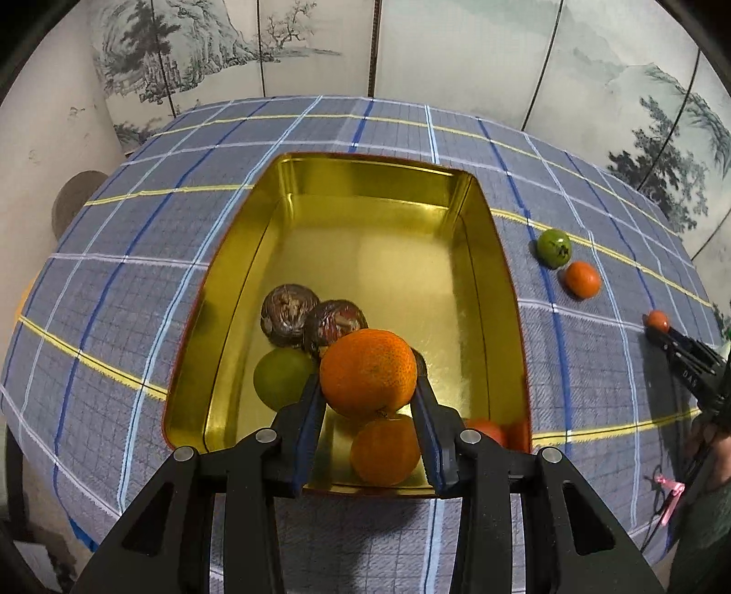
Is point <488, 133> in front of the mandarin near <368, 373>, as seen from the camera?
no
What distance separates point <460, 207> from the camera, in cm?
23.8cm
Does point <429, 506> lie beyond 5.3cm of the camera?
yes
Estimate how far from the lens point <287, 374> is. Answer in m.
0.133m
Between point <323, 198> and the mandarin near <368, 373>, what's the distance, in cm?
20.1cm
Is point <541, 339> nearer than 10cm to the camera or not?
no
